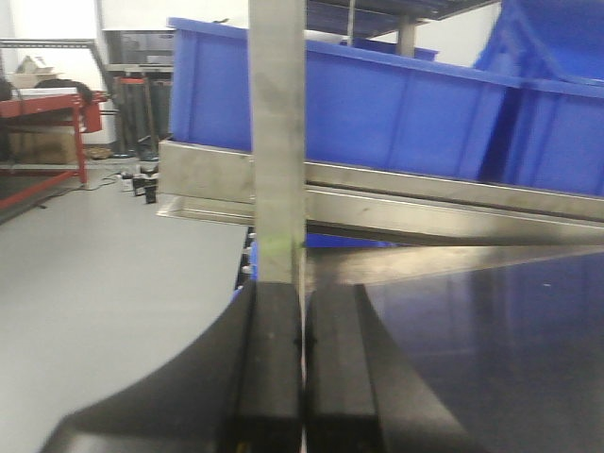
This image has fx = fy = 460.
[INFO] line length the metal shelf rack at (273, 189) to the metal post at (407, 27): 81.2 cm.
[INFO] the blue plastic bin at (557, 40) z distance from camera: 90.3 cm.
